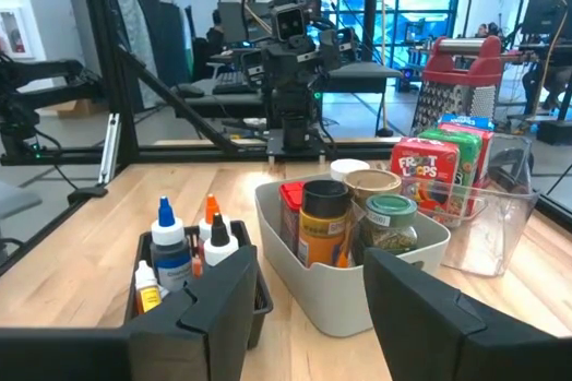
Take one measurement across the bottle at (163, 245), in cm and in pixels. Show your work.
Physical span: about 3.1 cm
Edges: (151, 249), (186, 239)
Span in the image = sqrt((186 - 151)^2 + (249 - 239)^2) = 36 px
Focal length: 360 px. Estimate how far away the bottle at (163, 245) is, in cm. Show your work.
Depth = focal length * physical span / span in the image = 360 * 3.1 / 36 = 31.0 cm
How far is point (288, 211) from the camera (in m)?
0.388
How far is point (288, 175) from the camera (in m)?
0.683
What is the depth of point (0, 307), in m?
0.358
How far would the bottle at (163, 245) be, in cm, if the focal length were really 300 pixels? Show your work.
Depth = focal length * physical span / span in the image = 300 * 3.1 / 36 = 25.8 cm
